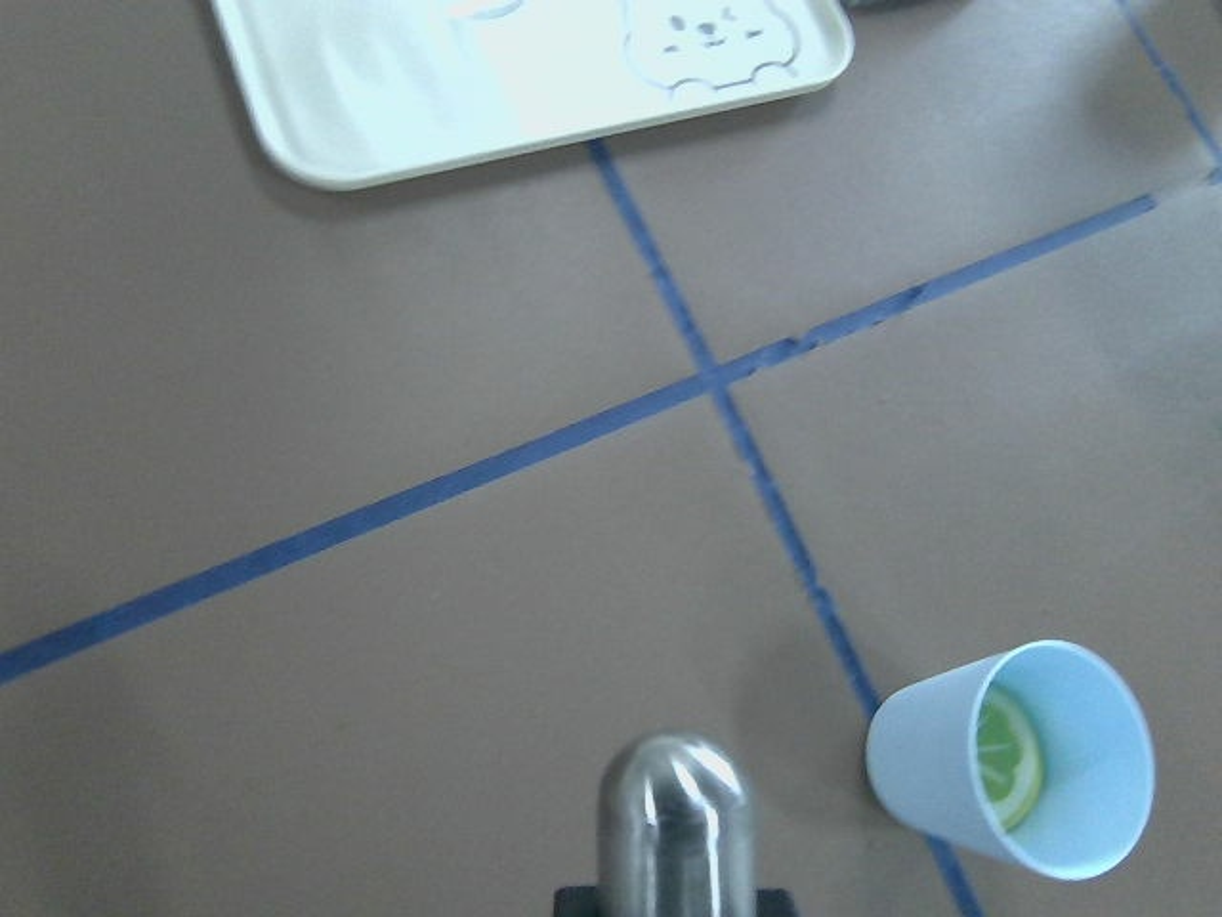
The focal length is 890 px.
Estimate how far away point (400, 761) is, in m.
0.32
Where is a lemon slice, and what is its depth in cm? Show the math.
Pixel: (1007, 755)
Edges: (998, 689), (1020, 823)
Size in pixels = √((1020 - 998)² + (823 - 689)²) = 136 px
True size ≈ 5.0 cm
Depth = focal length · true size / size in pixels = 890 · 5.0 / 136 = 32.7 cm
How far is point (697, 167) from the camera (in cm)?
44.1
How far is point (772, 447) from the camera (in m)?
0.41
